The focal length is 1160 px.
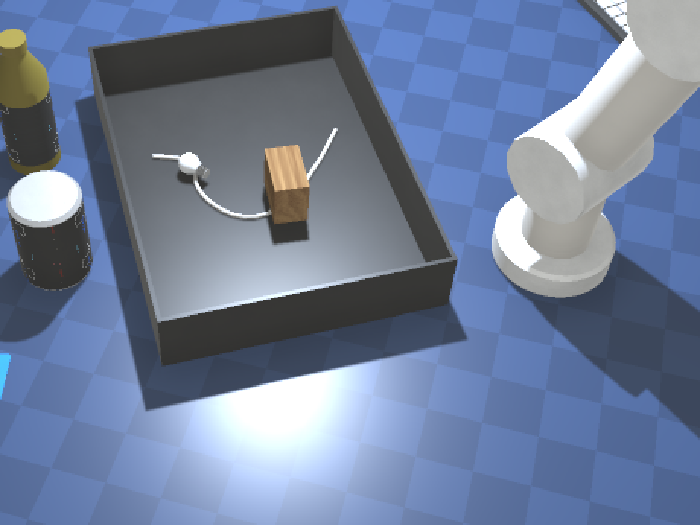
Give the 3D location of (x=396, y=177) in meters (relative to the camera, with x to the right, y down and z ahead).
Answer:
(0.051, -0.093, 1.280)

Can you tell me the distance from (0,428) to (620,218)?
0.693 m

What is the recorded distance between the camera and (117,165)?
120.3cm

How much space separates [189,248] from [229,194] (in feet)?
0.290

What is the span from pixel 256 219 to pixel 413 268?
8.21 inches

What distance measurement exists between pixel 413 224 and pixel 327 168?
129 mm

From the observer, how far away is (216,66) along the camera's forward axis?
139.3 cm

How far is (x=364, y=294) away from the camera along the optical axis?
115.2 cm

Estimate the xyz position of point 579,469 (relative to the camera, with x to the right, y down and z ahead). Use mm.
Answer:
(211, 191, 1106)

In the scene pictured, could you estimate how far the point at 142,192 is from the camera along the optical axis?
4.190 ft

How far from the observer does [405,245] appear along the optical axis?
1254mm

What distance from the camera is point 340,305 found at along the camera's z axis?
1.154 metres

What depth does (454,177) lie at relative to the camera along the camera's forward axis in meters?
1.325

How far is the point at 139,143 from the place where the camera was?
4.339ft

